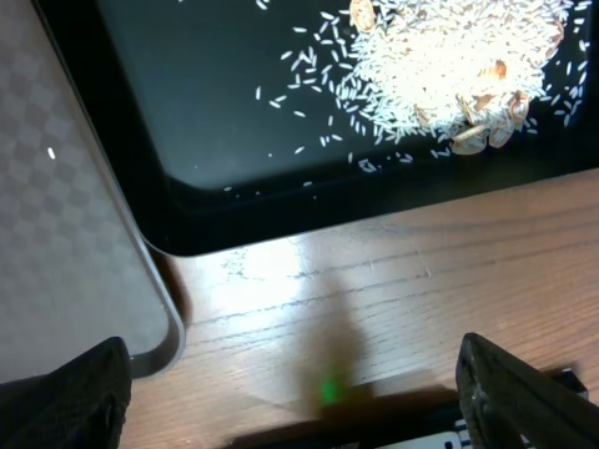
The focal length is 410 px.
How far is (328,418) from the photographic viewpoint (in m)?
0.351

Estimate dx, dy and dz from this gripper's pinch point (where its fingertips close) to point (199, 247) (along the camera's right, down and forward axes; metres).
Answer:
(-0.055, -0.021, 0.138)

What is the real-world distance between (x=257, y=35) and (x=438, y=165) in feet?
0.422

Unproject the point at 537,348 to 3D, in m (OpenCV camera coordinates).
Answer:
(0.188, 0.098, 0.325)

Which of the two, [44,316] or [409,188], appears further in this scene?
[44,316]

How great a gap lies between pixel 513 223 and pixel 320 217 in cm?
13.9

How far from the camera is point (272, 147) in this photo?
242mm

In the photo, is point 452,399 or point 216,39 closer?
point 216,39

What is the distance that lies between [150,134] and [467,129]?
0.607ft

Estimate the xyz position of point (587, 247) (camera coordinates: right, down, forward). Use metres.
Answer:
(0.199, 0.016, 0.286)

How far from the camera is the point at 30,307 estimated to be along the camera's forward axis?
28.7 cm

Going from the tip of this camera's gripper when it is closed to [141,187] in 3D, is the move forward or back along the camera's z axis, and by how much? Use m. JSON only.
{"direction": "forward", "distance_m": 0.135}

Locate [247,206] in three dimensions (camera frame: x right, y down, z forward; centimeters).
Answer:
(-3.3, -1.1, 25.4)

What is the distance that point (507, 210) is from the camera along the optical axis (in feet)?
0.885

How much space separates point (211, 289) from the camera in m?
0.289

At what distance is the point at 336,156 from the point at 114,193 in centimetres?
14.0

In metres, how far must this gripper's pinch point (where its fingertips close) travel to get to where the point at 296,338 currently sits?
0.223

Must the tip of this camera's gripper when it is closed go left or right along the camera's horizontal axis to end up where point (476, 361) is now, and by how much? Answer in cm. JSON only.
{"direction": "right", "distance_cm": 4.4}

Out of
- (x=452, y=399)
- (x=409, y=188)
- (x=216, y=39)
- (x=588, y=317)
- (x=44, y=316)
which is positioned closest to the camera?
(x=216, y=39)

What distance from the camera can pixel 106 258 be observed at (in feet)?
0.889

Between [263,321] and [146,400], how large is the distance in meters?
0.131

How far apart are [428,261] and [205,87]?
7.30 inches

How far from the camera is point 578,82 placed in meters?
0.232

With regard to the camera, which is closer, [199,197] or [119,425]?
[119,425]

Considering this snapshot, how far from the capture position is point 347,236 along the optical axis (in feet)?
0.897

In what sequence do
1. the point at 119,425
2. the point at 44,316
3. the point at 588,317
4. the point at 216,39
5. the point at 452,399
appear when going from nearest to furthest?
the point at 119,425 → the point at 216,39 → the point at 44,316 → the point at 588,317 → the point at 452,399

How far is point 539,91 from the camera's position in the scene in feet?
0.758
